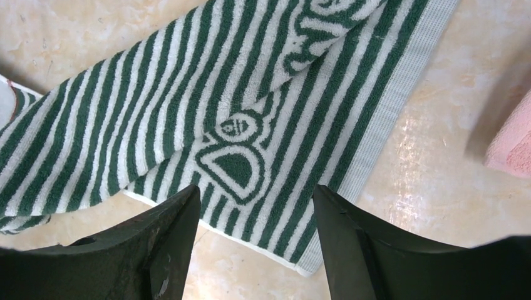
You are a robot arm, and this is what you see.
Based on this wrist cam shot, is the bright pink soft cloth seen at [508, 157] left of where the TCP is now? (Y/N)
N

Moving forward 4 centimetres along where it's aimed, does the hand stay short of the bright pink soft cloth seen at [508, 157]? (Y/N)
N

